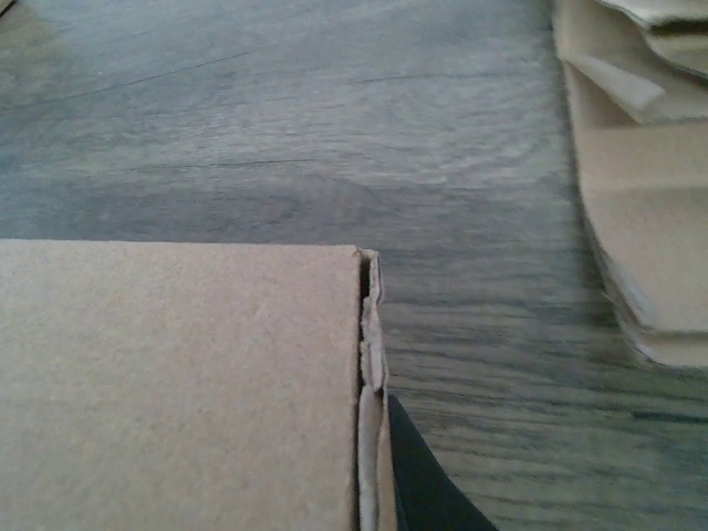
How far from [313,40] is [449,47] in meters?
0.076

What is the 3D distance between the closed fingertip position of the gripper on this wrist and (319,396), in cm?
4.8

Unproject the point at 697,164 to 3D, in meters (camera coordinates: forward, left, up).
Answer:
(0.134, -0.109, 0.032)

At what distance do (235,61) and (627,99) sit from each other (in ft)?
0.672

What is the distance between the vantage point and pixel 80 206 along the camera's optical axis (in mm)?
238

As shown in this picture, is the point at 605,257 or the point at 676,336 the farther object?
the point at 605,257

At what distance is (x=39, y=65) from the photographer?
12.68 inches

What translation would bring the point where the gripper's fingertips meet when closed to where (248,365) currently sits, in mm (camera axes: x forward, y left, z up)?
(-41, 15, 22)

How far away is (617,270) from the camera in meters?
0.114

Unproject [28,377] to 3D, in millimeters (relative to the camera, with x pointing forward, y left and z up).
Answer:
(57, 43, -15)

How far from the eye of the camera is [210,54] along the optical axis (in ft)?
0.843

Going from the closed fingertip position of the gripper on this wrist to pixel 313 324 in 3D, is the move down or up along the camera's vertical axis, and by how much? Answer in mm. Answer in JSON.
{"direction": "up", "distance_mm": 26}

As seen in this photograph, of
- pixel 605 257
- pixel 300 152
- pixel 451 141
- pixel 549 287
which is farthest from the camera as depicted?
pixel 300 152

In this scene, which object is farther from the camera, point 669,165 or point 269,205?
point 269,205

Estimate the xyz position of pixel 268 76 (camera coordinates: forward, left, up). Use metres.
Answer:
(0.231, 0.045, 0.102)

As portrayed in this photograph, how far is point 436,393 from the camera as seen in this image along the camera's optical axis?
14.0 cm

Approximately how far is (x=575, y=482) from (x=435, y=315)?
0.063 meters

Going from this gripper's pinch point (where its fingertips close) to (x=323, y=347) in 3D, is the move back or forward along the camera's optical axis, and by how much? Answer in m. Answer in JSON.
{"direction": "back", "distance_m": 0.039}

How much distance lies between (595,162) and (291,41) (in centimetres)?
17.3

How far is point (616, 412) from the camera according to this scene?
122 mm

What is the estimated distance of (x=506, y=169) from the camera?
0.164 m

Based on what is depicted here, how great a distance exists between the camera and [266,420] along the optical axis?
0.164 feet

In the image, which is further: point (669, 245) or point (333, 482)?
point (669, 245)

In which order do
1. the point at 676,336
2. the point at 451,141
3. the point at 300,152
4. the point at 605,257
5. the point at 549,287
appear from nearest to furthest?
the point at 676,336, the point at 605,257, the point at 549,287, the point at 451,141, the point at 300,152

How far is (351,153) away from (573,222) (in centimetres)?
9.5

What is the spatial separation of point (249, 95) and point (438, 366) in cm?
17.3

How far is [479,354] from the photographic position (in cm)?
14.1
